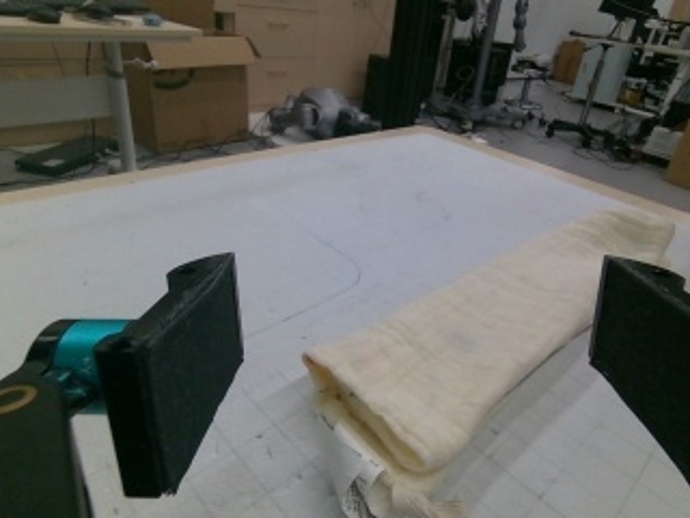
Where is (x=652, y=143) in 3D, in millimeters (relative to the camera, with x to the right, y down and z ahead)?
(2153, -809, 3140)

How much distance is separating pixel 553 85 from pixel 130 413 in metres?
5.037

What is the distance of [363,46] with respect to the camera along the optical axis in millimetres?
3405

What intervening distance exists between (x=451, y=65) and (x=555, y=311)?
426.6cm

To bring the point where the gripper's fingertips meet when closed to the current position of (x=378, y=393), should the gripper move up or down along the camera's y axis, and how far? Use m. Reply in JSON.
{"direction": "down", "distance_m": 0.048}

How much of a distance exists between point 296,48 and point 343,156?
2.838 m

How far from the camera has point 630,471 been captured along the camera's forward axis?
0.194 m

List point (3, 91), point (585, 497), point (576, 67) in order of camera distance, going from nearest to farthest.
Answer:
1. point (585, 497)
2. point (3, 91)
3. point (576, 67)

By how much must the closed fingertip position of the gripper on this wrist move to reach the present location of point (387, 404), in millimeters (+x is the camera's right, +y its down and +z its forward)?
(1, 51, 74)

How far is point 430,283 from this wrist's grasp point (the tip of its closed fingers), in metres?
0.204

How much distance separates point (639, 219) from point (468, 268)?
14.1 cm

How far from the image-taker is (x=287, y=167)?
1.583ft

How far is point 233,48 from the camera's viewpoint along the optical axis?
2356 millimetres

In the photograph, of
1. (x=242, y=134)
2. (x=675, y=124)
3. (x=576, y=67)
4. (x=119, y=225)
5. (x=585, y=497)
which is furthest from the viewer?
(x=576, y=67)

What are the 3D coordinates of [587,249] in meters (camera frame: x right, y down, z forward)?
(0.182, -0.007, 0.340)

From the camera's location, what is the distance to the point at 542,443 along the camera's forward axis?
0.670 ft

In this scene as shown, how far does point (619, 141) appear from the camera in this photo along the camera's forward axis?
330.1 centimetres

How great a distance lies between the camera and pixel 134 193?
0.395m

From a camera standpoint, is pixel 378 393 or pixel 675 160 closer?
pixel 378 393

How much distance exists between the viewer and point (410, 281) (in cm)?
31.2

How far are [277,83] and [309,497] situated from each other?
3.171 meters

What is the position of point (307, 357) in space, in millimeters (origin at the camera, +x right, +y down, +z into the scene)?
(-16, 42, 204)

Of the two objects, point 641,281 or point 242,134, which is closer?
point 641,281

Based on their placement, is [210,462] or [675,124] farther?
[675,124]

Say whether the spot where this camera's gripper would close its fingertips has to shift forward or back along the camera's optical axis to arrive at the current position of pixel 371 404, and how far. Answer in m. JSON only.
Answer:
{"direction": "forward", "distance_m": 0.072}

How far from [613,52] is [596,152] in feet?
3.535

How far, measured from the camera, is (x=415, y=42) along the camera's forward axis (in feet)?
5.138
